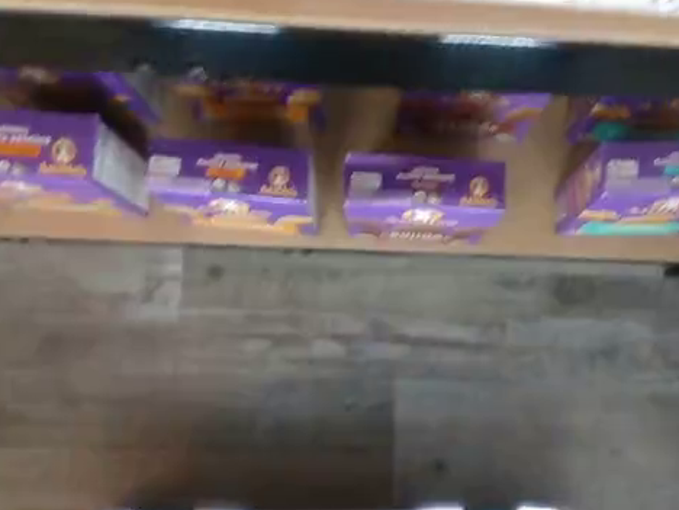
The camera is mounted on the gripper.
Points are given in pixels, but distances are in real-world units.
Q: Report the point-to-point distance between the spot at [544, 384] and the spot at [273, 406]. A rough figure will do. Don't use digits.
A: three hundred eleven millimetres
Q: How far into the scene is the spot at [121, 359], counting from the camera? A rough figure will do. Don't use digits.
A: one thousand thirteen millimetres
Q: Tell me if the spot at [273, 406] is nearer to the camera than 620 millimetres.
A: nope
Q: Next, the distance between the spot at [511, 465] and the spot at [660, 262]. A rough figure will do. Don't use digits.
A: two hundred eighty-four millimetres
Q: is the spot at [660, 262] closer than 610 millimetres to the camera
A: nope
